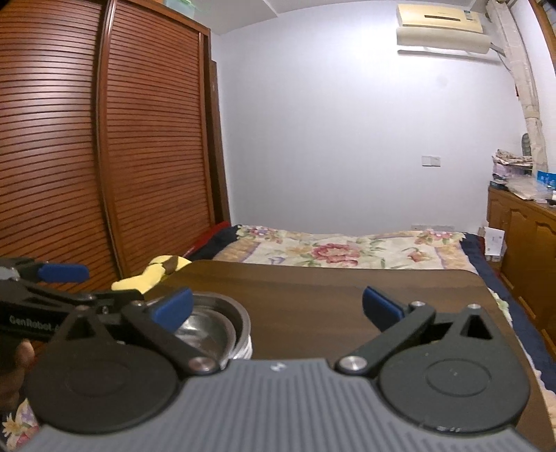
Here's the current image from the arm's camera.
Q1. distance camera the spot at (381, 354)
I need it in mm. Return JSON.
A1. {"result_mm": 57}

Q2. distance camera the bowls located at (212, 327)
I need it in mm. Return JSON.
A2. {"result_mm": 277}

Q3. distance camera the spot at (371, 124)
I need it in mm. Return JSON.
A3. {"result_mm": 1941}

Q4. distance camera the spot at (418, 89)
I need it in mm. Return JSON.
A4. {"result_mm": 1705}

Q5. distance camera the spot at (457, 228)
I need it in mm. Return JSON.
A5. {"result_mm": 1891}

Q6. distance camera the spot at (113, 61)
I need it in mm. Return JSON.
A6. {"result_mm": 718}

